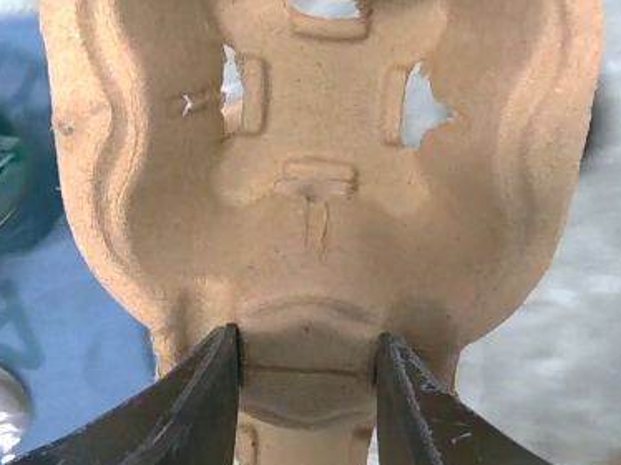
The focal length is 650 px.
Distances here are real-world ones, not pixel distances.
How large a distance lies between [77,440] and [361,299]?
7.7cm

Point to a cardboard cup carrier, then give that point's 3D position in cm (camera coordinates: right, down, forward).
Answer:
[316,83], at (0.2, -3.7, 16.6)

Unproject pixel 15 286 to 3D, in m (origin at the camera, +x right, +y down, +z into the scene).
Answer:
(-0.195, 0.036, 0.435)

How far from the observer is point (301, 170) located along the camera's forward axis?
16.9 cm

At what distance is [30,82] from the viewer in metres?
0.456

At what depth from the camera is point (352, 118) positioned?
16.8 centimetres

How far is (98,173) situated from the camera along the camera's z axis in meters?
0.133

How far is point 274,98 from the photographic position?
0.547ft

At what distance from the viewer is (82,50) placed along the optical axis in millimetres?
125

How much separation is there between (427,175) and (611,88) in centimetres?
41.0

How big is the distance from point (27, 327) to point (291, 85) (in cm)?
33.7

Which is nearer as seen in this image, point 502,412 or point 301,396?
point 301,396

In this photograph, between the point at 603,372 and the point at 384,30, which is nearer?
the point at 384,30

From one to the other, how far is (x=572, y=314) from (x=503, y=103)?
1.284 ft

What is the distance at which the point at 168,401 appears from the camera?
9.9 cm

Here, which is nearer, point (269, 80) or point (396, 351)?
point (396, 351)

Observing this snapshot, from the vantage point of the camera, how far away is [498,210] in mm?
136

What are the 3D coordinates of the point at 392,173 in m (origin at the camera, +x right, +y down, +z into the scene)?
(0.022, -0.015, 0.170)
